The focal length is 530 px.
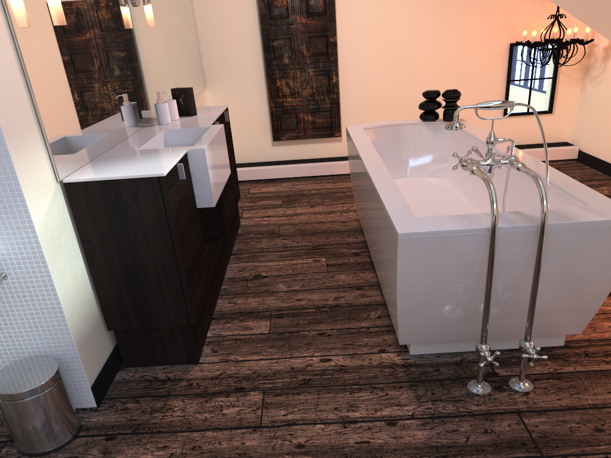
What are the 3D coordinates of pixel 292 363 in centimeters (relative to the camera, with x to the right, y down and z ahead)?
(-5, 48, 224)

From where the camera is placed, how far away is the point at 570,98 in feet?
16.1

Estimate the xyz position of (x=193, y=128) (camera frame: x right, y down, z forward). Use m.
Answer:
(-0.59, -0.64, 2.77)

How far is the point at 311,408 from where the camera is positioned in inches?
77.6

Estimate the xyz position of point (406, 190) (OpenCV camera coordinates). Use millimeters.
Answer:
(647, -384, 3404)

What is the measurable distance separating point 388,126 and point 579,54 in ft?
7.84

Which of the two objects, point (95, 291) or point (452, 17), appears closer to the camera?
point (95, 291)

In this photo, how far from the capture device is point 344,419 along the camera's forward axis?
75.2 inches

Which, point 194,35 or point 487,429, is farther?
point 194,35

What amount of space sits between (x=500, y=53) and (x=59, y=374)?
14.7 ft

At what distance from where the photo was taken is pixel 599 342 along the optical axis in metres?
2.23

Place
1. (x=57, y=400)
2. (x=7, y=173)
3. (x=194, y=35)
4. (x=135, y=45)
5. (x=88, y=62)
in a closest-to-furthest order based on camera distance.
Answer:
(x=7, y=173) → (x=57, y=400) → (x=88, y=62) → (x=135, y=45) → (x=194, y=35)

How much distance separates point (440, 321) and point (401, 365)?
278mm

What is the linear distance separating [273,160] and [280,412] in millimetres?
3495

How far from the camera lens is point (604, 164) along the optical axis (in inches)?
176

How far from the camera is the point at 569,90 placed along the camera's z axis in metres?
4.88

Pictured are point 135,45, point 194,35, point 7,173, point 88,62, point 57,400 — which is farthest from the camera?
point 194,35

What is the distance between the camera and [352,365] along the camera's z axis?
220 centimetres

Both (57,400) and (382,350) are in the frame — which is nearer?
(57,400)

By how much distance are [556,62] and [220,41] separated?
290cm

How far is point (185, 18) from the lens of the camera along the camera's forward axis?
4228 millimetres

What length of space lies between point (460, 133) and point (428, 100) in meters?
0.37

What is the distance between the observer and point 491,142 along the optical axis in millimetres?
1868
